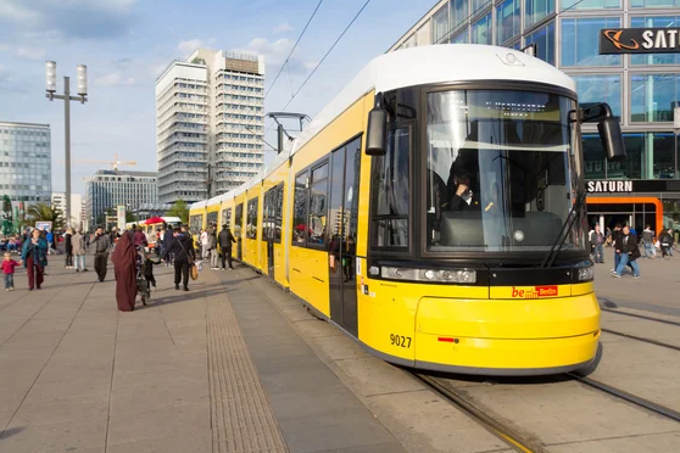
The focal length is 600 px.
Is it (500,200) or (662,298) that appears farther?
(662,298)

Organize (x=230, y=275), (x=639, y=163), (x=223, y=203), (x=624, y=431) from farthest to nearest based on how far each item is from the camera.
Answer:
1. (x=639, y=163)
2. (x=223, y=203)
3. (x=230, y=275)
4. (x=624, y=431)

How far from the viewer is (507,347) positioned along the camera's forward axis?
519cm

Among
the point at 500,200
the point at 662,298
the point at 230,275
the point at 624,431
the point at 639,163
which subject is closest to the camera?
the point at 624,431

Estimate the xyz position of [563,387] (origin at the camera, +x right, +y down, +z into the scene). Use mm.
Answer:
(2173, 1569, 5852)

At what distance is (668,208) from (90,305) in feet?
126

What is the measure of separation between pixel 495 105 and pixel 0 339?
7707 mm

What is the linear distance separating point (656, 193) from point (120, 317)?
3796 cm

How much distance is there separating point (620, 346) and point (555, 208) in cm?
317

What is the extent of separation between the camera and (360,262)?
645cm

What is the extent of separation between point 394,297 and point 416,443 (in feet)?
5.18

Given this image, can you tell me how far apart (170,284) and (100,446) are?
42.6ft

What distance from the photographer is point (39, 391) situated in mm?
6043

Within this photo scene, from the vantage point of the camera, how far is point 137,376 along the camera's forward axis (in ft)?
21.6

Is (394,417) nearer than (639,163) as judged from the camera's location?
Yes

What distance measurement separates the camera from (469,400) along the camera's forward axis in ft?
18.2

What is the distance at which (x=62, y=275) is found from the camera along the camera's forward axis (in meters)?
20.7

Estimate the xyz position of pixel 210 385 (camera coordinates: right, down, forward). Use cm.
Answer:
(-133, 163, 618)

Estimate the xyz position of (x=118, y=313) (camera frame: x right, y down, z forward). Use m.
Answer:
(-4.17, 1.64, 11.42)

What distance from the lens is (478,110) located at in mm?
5661

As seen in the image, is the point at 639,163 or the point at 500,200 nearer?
the point at 500,200

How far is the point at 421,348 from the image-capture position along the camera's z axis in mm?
5456

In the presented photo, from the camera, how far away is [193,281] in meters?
17.7
